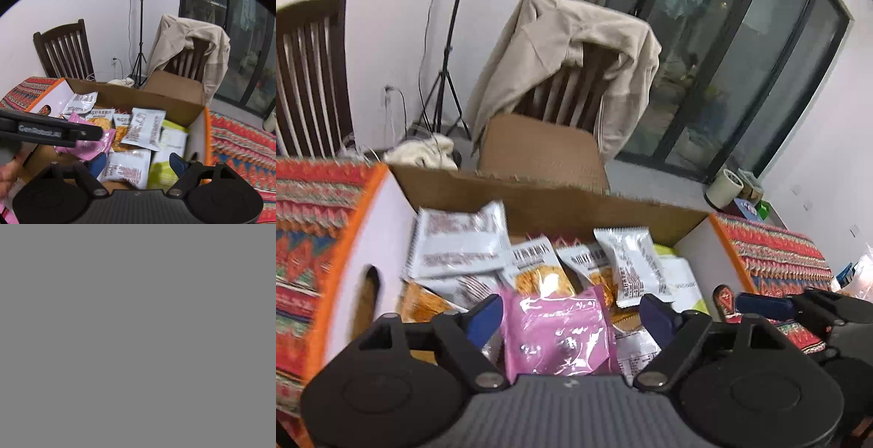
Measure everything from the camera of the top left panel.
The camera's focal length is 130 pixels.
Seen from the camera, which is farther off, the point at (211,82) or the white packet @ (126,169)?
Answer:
the point at (211,82)
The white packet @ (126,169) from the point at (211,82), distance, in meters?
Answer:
approximately 0.882 meters
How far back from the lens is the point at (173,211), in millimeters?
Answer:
approximately 42 millimeters
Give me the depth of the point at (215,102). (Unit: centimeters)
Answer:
approximately 149.0 centimeters
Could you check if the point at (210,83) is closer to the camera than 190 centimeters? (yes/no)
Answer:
yes
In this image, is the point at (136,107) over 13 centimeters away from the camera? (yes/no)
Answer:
yes
